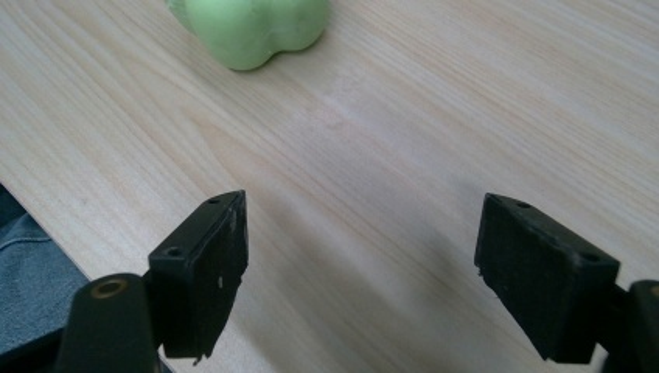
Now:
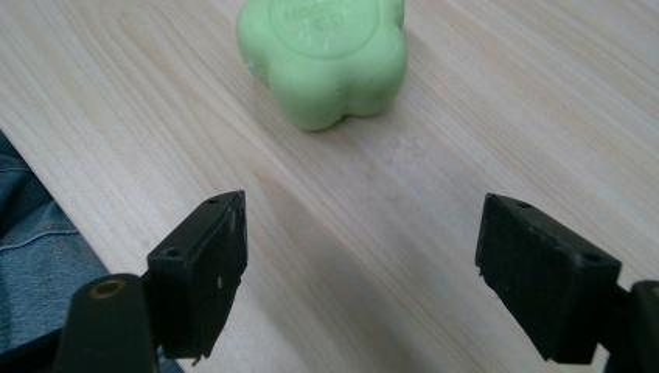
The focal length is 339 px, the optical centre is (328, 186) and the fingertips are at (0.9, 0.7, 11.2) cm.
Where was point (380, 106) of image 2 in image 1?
[309, 36]
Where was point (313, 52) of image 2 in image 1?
out of view
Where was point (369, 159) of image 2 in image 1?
[307, 92]
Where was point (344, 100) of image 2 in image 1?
[266, 25]
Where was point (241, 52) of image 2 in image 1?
out of view
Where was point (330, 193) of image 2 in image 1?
[272, 130]
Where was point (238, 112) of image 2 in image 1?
[172, 65]
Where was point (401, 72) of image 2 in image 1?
out of view
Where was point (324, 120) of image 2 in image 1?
[249, 50]
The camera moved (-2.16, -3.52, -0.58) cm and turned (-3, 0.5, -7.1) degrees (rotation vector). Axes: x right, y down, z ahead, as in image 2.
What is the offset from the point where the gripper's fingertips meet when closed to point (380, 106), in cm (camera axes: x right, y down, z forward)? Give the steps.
Same point in image 1: (309, 36)
Lens distortion: small
Corrected for the turn = (309, 36) rotated by (3, -0.5, 7.1) degrees = (326, 13)
Parallax in y = 13 − 106 = -93 px
Pixels from centre = 13 − 186 = -173 px
Depth = (focal length × move down − pixels from centre × move ahead) ÷ parallax = (339 × (-3.52) − (-173) × (-0.58)) ÷ (-93) = (-1193.28 − 100.34) ÷ (-93) = -1293.62 ÷ (-93) = 13.9 cm
Right of the camera = (x − centre x) × depth ÷ focal length = (380 − 328) × 13.9 ÷ 339 = 2.1 cm
Down from the camera = (y − centre y) × depth ÷ focal length = (106 − 186) × 13.9 ÷ 339 = -3.3 cm
Offset = (right, down, depth) − fingertips = (2.1, -3.3, 13.9) − (0.9, 0.7, 11.2) = (1.2, -4.0, 2.7) cm
Would the fingertips close on that exact spot? no
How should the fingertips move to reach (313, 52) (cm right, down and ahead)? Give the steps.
Same point in image 1: out of view, so can't triangulate
Depth by eye ≈ 11.3 cm
Right of the camera = (x − centre x) × depth ÷ focal length = (313 − 328) × 11.3 ÷ 339 = -0.5 cm
Down from the camera = (y − centre y) × depth ÷ focal length = (52 − 186) × 11.3 ÷ 339 = -4.5 cm
Offset = (right, down, depth) − fingertips = (-0.5, -4.5, 11.3) − (0.9, 0.7, 11.2) = (-1.4, -5.2, 0.1) cm
Would the fingertips close on that exact spot? no
